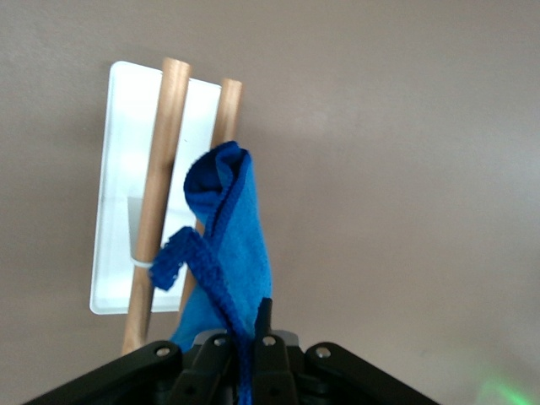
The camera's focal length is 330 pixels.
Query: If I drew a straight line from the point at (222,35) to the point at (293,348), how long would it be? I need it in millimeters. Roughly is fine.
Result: Roughly 288 millimetres in a straight line.
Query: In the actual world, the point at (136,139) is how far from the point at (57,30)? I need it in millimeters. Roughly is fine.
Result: It's about 99 millimetres.
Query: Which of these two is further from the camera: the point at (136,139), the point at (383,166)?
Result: The point at (383,166) is further away.
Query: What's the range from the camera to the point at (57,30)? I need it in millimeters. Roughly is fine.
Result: Depth: 257 millimetres.
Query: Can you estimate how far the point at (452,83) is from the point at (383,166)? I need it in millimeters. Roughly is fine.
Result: Approximately 151 millimetres.
